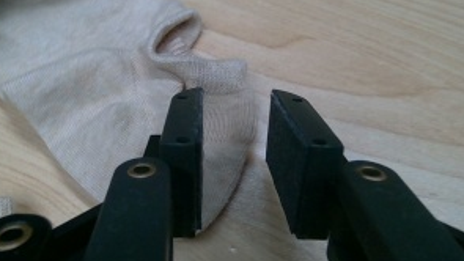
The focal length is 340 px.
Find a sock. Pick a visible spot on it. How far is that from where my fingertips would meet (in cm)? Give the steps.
Where the fingertips would meet: pixel (235, 126), depth ≈ 11.2 cm
Sock: pixel (68, 63), depth ≈ 12.0 cm
Ahead = object depth − fingertip depth = 12.0 − 11.2 = 0.8 cm
Right of the fingertips ≈ -5.8 cm
Down from the fingertips ≈ -2.2 cm
Total distance = √(ahead² + right² + down²) = √(0.8² + (-5.8)² + (-2.2)²) = 6.3 cm
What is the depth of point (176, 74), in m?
0.112
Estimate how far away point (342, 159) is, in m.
0.072
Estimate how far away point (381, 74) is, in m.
0.133
